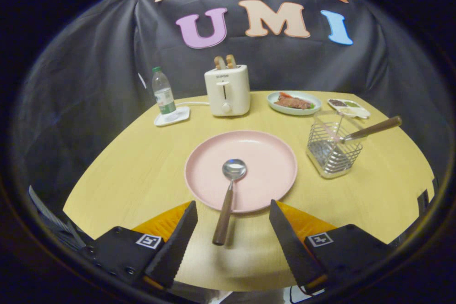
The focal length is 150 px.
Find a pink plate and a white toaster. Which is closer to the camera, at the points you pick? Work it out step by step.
Pink plate: pixel (252, 146), depth ~ 33.5 cm
White toaster: pixel (225, 80), depth ~ 39.7 cm
Compare the depths: 33.5 < 39.7
Closer: pink plate
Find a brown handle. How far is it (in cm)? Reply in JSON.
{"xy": [219, 236], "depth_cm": 13.2}
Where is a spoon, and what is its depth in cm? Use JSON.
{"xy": [234, 167], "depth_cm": 27.6}
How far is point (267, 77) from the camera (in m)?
0.72
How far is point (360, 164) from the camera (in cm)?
25.0
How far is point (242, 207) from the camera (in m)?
0.21
